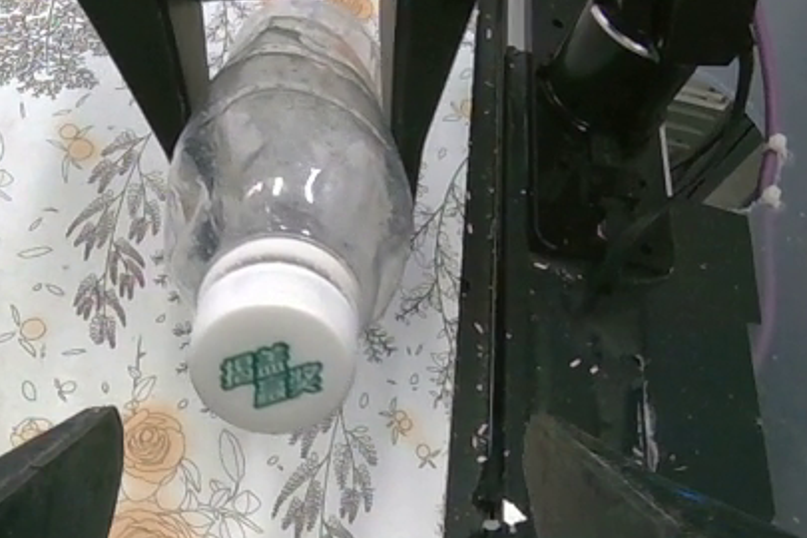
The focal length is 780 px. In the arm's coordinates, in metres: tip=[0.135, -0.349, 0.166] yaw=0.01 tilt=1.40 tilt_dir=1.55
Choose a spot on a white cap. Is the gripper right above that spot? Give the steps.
White cap: pixel (277, 313)
Where the gripper would land: (323, 430)
Offset right in the picture ≈ -0.012 m
Offset up in the picture ≈ 0.007 m
Picture right, in the arm's axes = (cos(yaw), sin(yaw)) = (cos(0.01), sin(0.01)) = (1.000, 0.010)
Picture up, in the arm's axes = (-sin(yaw), cos(yaw)) = (-0.010, 1.000)
Move = offset right × picture right + offset up × picture up = -0.012 × (1.000, 0.010) + 0.007 × (-0.010, 1.000) = (-0.012, 0.007) m
New position = tip + move = (0.135, -0.349) + (-0.012, 0.007) = (0.123, -0.342) m
Length of the move = √((-0.012)² + 0.007²) = 0.014 m
Lined up (within 0.02 m)? 0.014 < 0.02, so yes
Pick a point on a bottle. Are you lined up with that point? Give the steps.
Bottle: pixel (291, 200)
Where the gripper would land: (323, 430)
Offset right in the picture ≈ -0.010 m
Offset up in the picture ≈ 0.042 m
Picture right, in the arm's axes = (cos(yaw), sin(yaw)) = (cos(0.01), sin(0.01)) = (1.000, 0.010)
Picture up, in the arm's axes = (-sin(yaw), cos(yaw)) = (-0.010, 1.000)
Move = offset right × picture right + offset up × picture up = -0.010 × (1.000, 0.010) + 0.042 × (-0.010, 1.000) = (-0.010, 0.042) m
New position = tip + move = (0.135, -0.349) + (-0.010, 0.042) = (0.125, -0.307) m
Length of the move = √((-0.010)² + 0.042²) = 0.043 m
Lined up (within 0.02 m)? 0.043 ≥ 0.02, so no
